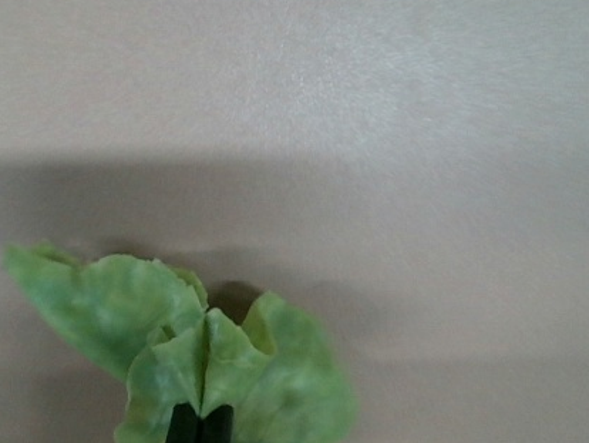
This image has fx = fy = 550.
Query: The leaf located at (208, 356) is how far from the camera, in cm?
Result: Roughly 15.1 centimetres.
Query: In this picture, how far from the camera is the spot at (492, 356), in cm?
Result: I'd estimate 18.7 centimetres.
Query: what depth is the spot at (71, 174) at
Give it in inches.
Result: About 6.7 inches from the camera.
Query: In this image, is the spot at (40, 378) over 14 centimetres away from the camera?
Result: Yes
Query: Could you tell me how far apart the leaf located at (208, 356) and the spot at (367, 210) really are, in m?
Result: About 0.068 metres, straight-line.
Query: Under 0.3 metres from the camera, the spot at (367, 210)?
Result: Yes
